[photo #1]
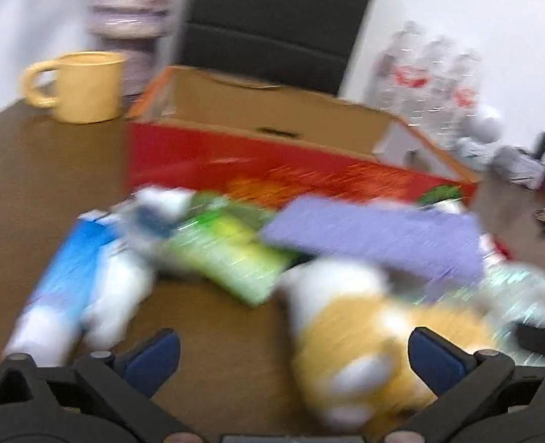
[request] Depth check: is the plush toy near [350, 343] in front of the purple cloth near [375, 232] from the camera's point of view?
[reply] yes
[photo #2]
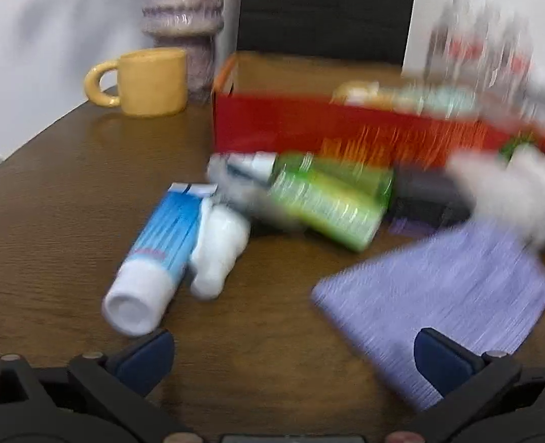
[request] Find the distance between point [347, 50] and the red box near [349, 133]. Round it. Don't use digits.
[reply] twenty-nine centimetres
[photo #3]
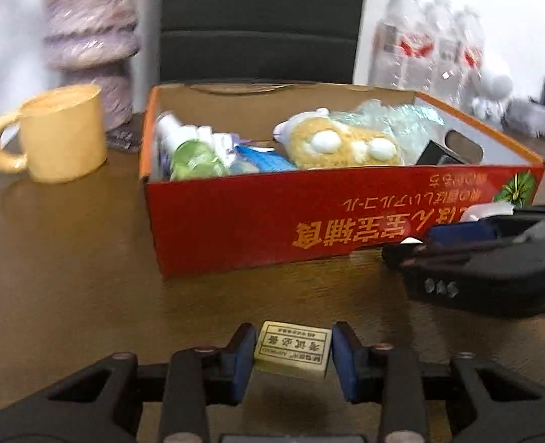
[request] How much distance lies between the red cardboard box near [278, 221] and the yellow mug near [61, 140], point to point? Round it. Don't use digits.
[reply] twenty-four centimetres
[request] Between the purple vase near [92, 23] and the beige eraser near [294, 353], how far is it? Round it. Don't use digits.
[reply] forty-two centimetres
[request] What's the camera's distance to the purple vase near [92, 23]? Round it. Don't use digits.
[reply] thirty-six centimetres
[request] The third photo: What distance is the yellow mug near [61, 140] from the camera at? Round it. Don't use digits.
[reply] thirty-two centimetres
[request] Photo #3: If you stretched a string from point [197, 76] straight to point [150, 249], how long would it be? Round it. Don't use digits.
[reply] twenty-seven centimetres
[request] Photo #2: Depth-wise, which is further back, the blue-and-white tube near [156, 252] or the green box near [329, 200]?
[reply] the green box
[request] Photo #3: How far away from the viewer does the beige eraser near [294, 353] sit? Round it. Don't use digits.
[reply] fourteen centimetres
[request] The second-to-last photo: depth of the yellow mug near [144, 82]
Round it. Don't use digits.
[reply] forty-three centimetres
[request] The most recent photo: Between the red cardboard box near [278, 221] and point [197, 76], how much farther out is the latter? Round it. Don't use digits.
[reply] twenty-one centimetres
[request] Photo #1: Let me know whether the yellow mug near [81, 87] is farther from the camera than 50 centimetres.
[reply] no
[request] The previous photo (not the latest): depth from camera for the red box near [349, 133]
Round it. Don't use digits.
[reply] thirty centimetres
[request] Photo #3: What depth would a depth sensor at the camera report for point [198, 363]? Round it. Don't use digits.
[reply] nine centimetres
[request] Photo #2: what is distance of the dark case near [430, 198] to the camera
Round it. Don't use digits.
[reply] twenty-five centimetres
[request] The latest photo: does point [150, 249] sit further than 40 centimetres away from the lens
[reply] no
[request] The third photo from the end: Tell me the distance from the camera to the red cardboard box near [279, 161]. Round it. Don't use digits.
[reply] twenty-nine centimetres
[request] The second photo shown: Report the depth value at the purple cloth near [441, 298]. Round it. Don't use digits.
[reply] nineteen centimetres
